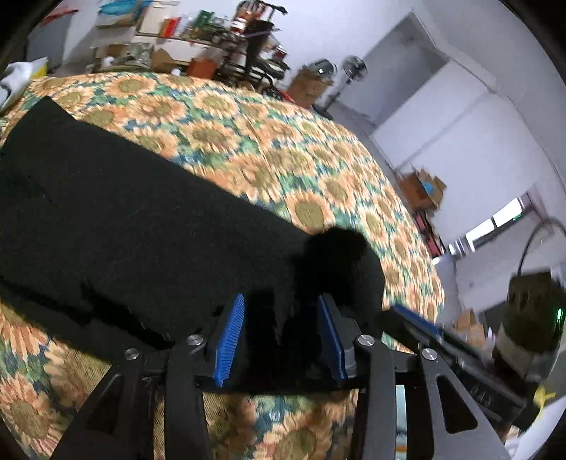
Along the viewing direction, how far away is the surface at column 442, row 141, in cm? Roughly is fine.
222 centimeters
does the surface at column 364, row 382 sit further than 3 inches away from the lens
Nope
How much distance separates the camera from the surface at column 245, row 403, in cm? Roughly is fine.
12 centimeters
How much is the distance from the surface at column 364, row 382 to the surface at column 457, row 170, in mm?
3394 millimeters
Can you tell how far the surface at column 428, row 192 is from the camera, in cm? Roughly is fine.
233 centimeters
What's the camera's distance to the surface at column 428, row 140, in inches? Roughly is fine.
94 inches
